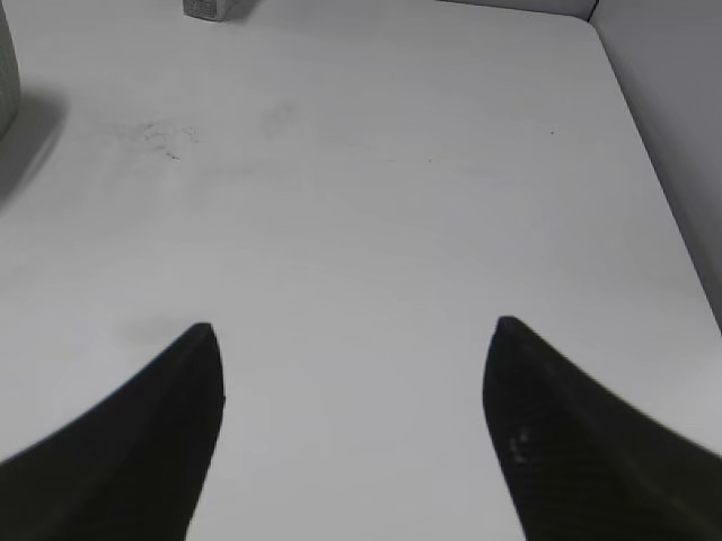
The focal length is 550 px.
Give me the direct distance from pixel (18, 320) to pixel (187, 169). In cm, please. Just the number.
16.3

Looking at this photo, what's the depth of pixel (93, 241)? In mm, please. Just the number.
388

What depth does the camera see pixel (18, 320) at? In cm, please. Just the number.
34.3

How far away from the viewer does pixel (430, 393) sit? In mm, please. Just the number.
334

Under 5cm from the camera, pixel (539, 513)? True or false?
false

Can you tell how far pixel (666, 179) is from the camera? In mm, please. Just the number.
525

